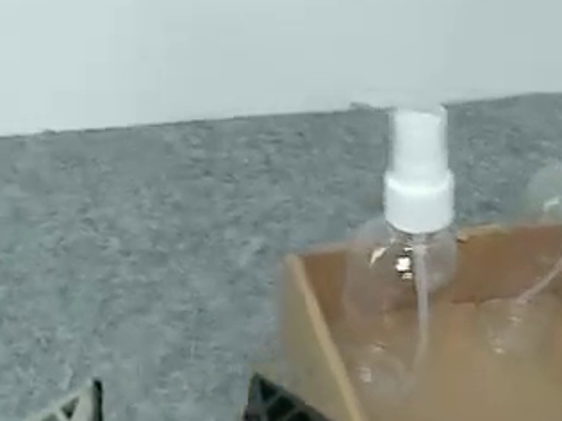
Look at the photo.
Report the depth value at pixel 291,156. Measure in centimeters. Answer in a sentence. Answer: In this image, the depth of pixel 291,156 is roughly 44.6 cm.
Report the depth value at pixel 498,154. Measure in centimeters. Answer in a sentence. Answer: In this image, the depth of pixel 498,154 is roughly 47.4 cm.
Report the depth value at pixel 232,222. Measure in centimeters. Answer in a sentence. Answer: In this image, the depth of pixel 232,222 is roughly 40.8 cm.
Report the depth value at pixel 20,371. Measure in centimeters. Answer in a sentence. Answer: In this image, the depth of pixel 20,371 is roughly 33.1 cm.
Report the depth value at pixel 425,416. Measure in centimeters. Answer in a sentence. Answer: In this image, the depth of pixel 425,416 is roughly 35.9 cm.
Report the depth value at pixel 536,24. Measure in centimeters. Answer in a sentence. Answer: In this image, the depth of pixel 536,24 is roughly 49.3 cm.
